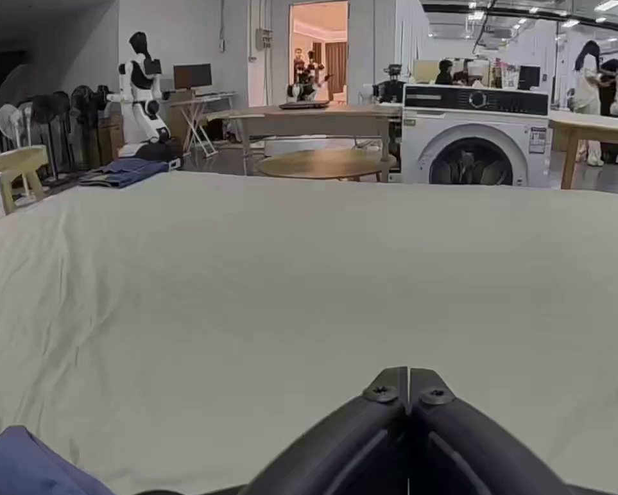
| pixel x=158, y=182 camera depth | 1145 millimeters |
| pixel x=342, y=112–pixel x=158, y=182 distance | 800 millimeters |
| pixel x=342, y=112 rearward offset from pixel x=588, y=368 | 1191 millimeters |
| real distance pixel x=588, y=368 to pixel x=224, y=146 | 5425 millimeters |
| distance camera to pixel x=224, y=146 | 5237 millimeters |
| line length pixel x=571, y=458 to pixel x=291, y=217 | 663 millimeters |
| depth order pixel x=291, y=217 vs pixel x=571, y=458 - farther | pixel x=291, y=217 |
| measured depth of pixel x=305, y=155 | 2143 millimeters |
